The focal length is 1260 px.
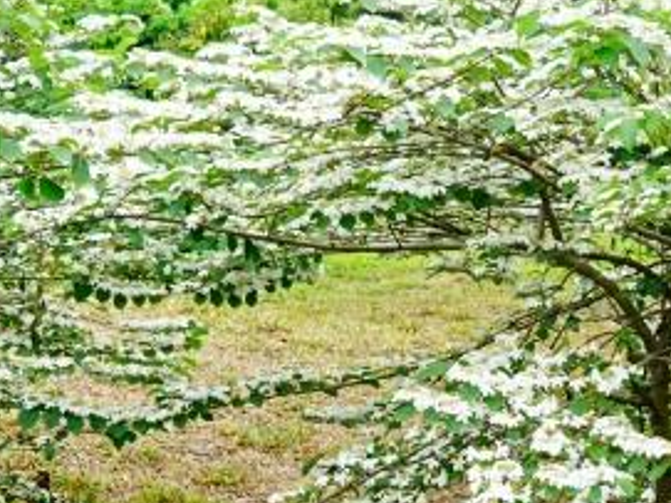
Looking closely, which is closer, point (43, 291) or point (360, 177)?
point (360, 177)

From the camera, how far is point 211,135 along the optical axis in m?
2.85

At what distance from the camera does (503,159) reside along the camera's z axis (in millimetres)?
3092

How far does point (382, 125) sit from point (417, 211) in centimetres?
69

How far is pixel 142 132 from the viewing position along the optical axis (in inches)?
113

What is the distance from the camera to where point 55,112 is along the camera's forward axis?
3539 millimetres

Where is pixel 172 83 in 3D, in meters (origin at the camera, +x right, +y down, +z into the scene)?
(-0.41, -0.42, 3.17)

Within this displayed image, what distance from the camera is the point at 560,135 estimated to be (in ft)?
10.3

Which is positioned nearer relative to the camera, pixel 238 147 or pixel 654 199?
pixel 654 199

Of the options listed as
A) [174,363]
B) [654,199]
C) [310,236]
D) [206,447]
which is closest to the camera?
[654,199]

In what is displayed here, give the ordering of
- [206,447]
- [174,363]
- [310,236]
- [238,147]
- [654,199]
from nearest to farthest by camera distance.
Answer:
1. [654,199]
2. [238,147]
3. [310,236]
4. [174,363]
5. [206,447]

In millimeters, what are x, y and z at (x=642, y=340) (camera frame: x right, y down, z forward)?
(840, 248, 3556)

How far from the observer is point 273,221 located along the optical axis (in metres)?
3.39

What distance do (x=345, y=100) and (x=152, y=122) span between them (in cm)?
47

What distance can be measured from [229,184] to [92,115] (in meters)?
0.47

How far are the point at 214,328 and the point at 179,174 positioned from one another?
6445 mm

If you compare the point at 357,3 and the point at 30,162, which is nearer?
the point at 30,162

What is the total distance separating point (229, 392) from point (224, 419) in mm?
3352

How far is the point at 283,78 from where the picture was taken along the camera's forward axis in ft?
9.61

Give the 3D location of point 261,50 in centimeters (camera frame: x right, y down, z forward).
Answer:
(-20, -54, 341)

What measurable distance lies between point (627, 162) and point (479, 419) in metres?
0.80

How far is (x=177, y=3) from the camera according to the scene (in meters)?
17.0

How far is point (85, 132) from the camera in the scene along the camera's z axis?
8.98ft
